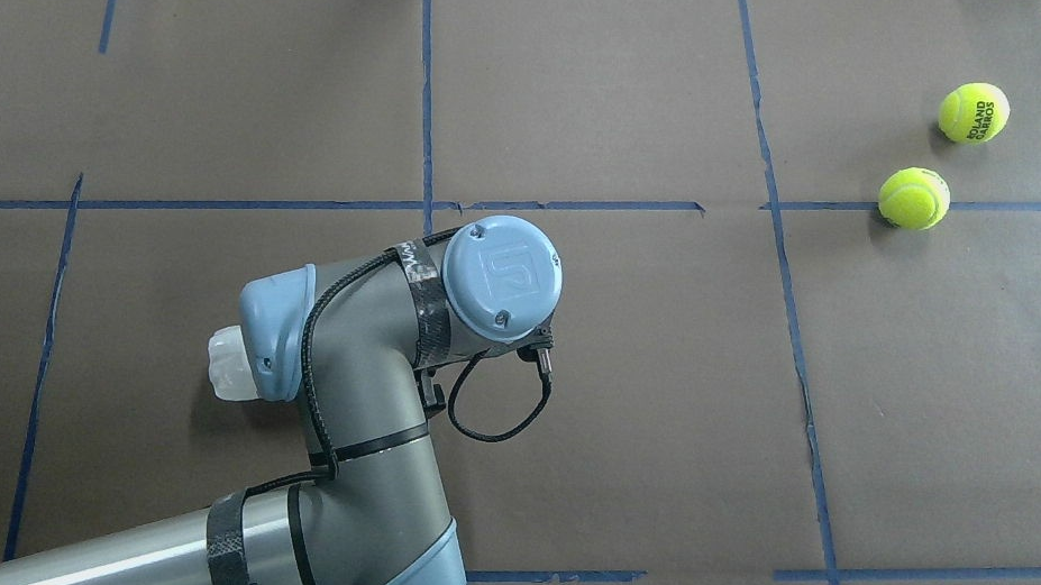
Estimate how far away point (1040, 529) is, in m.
0.78
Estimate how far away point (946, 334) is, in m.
0.85
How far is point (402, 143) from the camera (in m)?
0.93
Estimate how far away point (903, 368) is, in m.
0.83
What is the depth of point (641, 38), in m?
0.98
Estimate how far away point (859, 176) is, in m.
0.92
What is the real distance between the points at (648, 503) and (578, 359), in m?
0.16
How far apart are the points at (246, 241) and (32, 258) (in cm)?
23.4
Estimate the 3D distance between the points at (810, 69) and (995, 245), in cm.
29.2
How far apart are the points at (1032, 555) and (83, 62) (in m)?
1.17
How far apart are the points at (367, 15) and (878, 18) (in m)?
0.64
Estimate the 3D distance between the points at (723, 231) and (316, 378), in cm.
59.6
